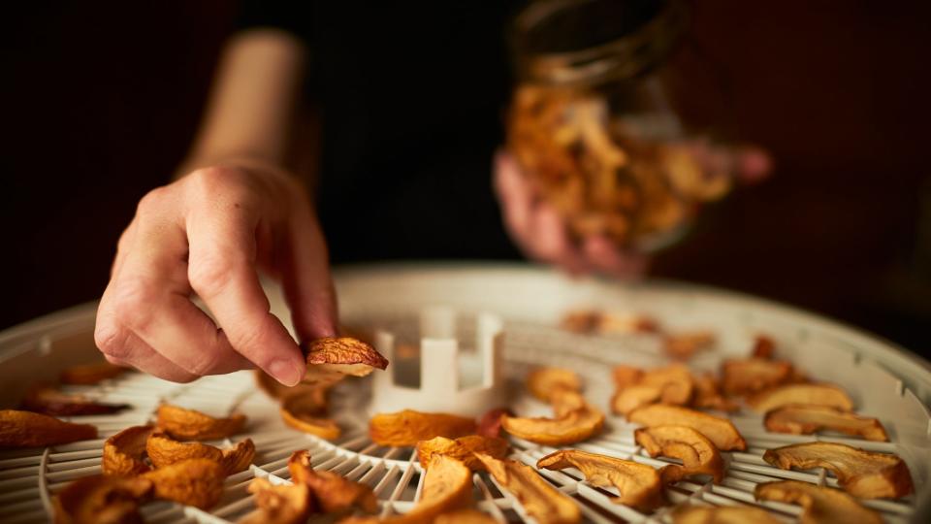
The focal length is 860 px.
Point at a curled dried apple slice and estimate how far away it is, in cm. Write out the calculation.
Location: (849, 468)
Edge pixels: (767, 450), (911, 483)
Size in the image = sqrt((911 - 767)**2 + (483 - 450)**2) = 148 px
True size ~ 5.5 cm
Distance from the camera = focal length * true size / size in the image = 860 * 5.5 / 148 = 32.0 cm
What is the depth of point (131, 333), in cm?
31.6
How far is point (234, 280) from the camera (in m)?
0.312
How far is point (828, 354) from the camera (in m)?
0.432
